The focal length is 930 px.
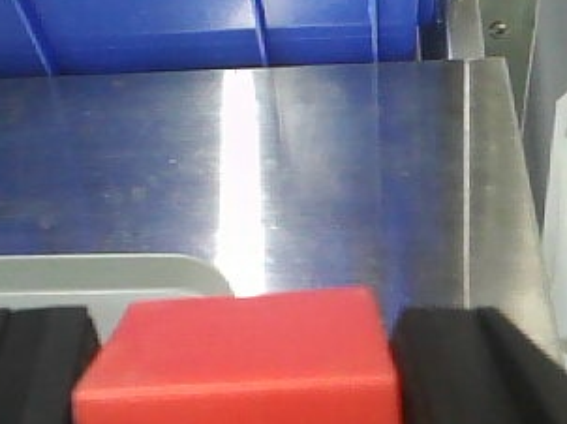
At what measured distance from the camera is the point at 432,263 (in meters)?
0.442

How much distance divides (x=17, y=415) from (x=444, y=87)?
0.448m

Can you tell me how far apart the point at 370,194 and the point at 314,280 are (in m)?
0.060

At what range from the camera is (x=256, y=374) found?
0.327ft

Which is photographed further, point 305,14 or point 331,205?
point 305,14

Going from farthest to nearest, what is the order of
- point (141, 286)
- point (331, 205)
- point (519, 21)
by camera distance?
point (519, 21) > point (331, 205) > point (141, 286)

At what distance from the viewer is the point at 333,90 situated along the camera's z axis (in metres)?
0.527

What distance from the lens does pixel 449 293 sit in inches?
16.92

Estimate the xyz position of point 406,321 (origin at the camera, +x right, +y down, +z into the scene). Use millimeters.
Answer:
(15, 14, 119)

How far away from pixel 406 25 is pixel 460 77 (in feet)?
0.149

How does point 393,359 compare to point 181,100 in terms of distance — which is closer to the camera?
point 393,359

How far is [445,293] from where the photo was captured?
43.0 cm

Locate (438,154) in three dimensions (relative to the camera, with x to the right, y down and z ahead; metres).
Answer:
(0.080, -0.030, 0.486)

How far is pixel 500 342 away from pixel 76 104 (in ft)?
1.521

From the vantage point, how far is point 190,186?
488mm

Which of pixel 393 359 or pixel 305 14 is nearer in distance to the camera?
pixel 393 359

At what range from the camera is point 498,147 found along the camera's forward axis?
486 mm

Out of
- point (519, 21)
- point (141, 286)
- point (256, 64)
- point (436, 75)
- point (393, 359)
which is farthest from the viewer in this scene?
point (519, 21)

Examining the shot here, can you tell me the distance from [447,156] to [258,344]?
387 mm

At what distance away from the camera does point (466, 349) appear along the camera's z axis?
11.3 centimetres

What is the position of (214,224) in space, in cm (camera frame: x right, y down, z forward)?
(-3.4, 0.6, 47.0)

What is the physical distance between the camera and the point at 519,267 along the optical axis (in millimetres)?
436

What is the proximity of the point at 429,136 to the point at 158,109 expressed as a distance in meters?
0.153
